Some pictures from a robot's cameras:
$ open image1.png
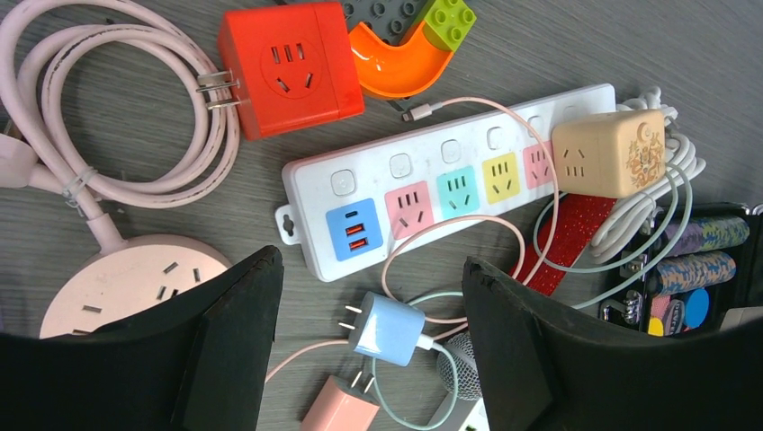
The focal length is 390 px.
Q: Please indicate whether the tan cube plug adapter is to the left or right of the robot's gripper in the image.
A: right
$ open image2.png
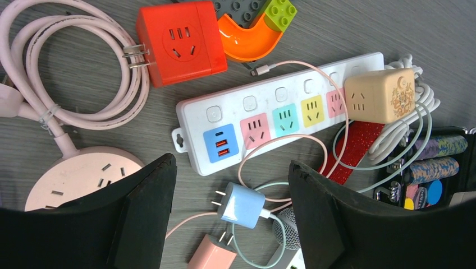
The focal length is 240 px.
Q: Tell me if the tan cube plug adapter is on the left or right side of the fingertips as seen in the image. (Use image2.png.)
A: right
